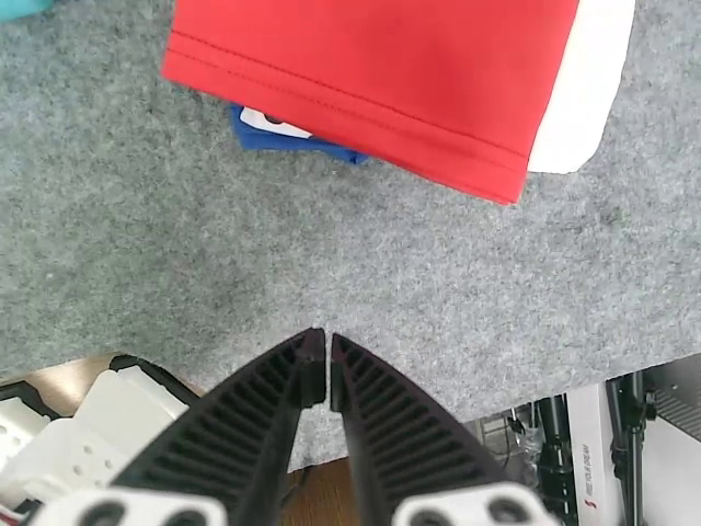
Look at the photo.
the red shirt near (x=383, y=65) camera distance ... 16.9 cm
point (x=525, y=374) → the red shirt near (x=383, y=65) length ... 19.9 cm
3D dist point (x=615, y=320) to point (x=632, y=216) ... 6.2 cm
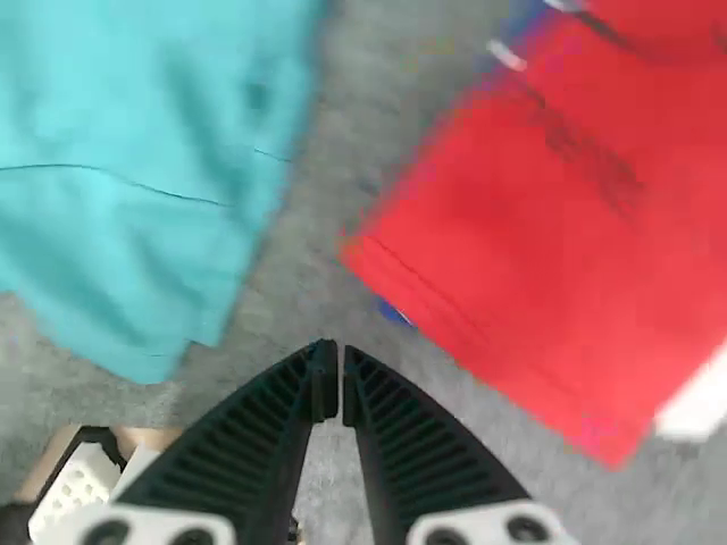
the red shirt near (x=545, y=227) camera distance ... 17.6 cm
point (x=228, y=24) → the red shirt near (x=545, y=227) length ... 14.3 cm
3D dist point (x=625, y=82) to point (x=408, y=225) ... 8.4 cm
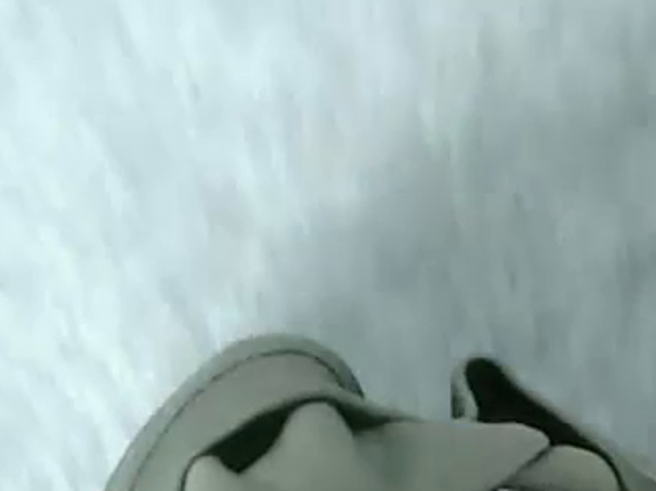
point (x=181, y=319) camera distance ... 29.1 cm
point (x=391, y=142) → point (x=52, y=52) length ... 11.7 cm
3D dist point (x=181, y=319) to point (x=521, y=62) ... 12.8 cm
